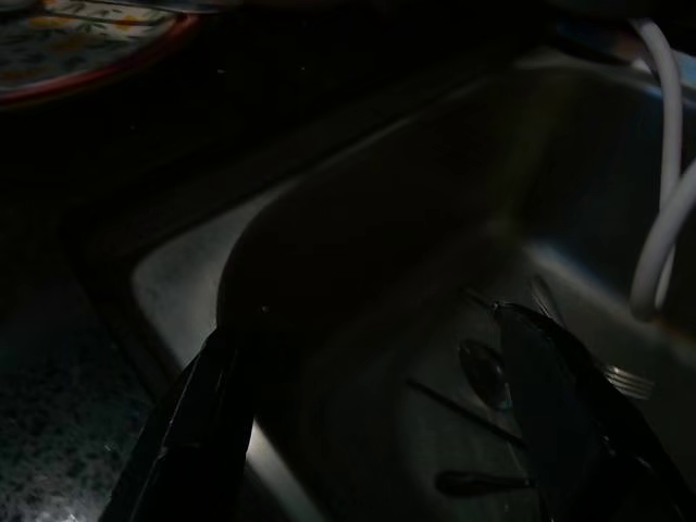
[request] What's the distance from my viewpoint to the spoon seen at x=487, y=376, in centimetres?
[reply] I'd say 35.8cm.
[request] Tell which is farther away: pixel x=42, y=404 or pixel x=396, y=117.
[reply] Looks like pixel x=396, y=117.
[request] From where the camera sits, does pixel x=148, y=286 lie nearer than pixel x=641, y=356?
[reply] yes
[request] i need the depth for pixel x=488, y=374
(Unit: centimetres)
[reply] It's roughly 35.9cm from the lens.
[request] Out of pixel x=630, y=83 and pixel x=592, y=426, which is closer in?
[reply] Pixel x=592, y=426.
